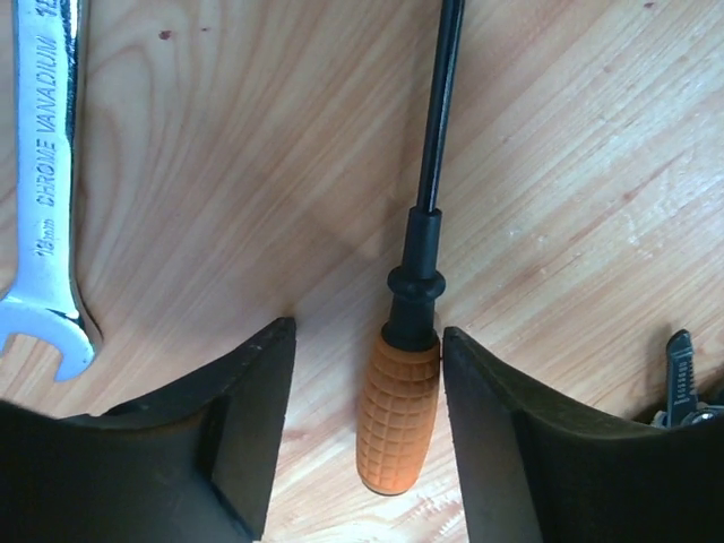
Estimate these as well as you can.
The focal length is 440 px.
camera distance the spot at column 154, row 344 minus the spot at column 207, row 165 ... 30 millimeters
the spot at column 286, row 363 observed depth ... 137 millimeters
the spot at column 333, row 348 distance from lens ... 157 millimeters
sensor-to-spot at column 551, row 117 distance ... 120 millimeters
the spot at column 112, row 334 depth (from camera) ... 148 millimeters
